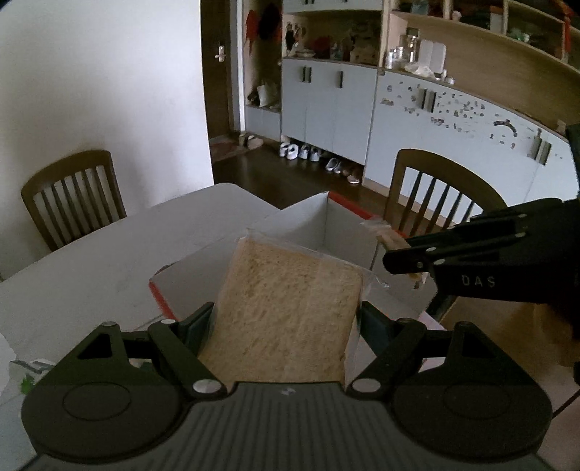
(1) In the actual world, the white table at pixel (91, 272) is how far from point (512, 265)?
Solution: 55.0 cm.
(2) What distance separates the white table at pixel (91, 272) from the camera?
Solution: 39.5 cm.
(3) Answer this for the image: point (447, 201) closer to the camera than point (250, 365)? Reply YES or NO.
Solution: NO.
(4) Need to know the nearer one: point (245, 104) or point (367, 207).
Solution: Point (367, 207).
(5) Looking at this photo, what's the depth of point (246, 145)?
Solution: 273.8 cm.
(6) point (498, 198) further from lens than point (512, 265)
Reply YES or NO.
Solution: YES.
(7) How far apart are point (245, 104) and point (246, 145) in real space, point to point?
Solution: 52.7 cm.
